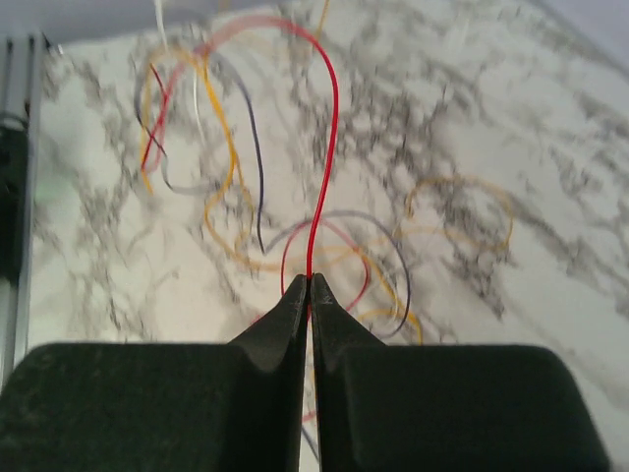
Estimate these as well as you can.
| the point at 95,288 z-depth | 344 mm |
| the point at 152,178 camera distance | 410 mm |
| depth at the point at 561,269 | 342 mm |
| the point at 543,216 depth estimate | 371 mm |
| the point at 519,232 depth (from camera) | 363 mm |
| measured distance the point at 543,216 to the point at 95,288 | 425 mm |
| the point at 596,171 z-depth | 398 mm |
